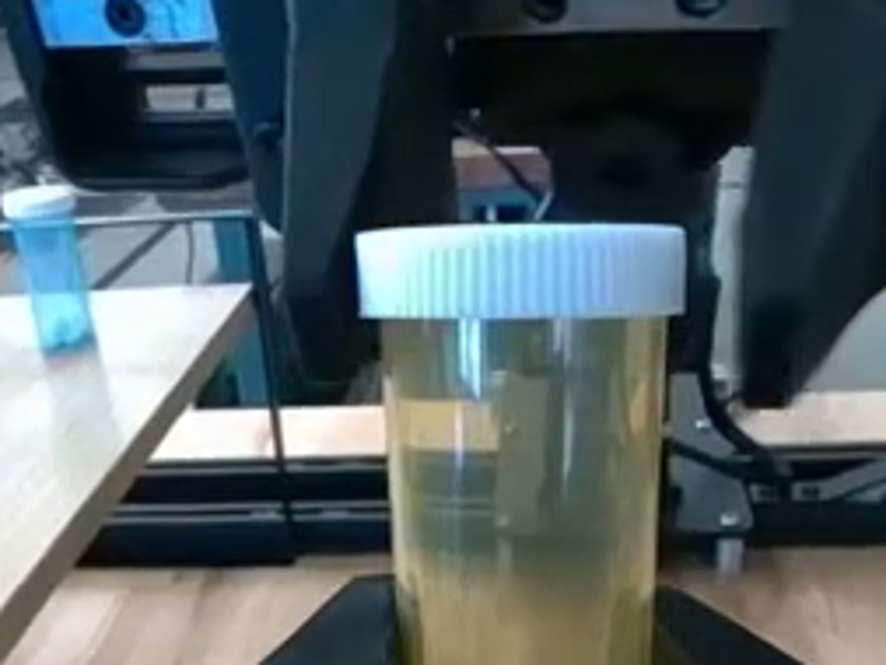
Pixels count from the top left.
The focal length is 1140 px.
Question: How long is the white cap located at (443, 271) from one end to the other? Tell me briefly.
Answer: close to 0.026m

